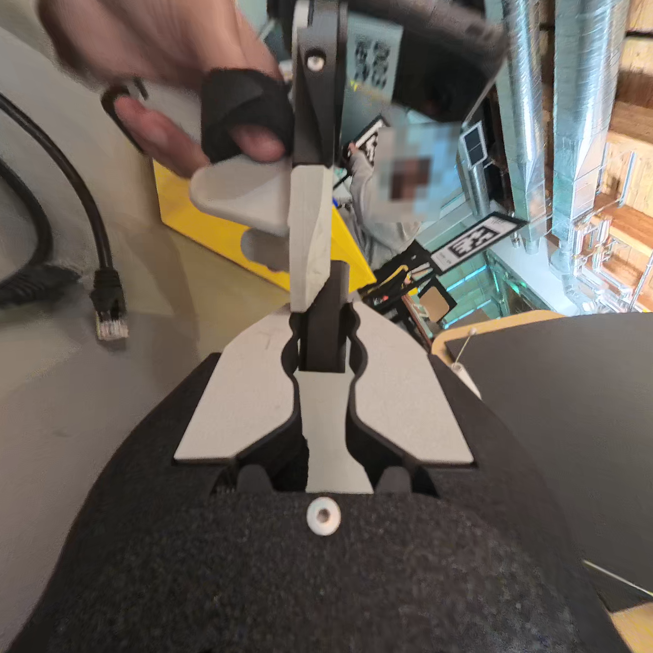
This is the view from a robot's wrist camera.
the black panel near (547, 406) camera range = 33.4 centimeters
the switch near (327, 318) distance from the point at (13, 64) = 30.5 centimeters
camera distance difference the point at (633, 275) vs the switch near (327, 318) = 396.1 centimeters
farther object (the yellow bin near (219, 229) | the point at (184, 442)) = the yellow bin near (219, 229)
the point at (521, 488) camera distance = 5.7 centimeters
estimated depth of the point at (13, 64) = 20.0 centimeters
